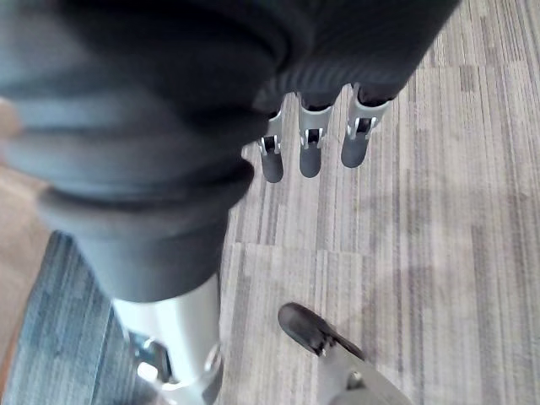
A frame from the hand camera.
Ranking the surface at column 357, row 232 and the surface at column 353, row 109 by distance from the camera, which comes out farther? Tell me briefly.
The surface at column 357, row 232 is farther.
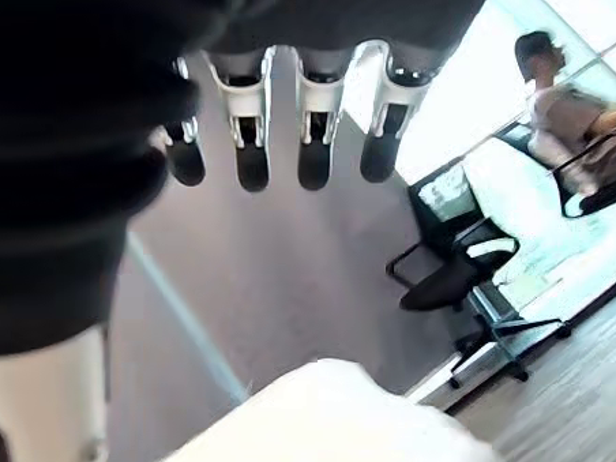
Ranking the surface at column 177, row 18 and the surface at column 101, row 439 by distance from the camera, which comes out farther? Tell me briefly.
The surface at column 101, row 439 is farther.
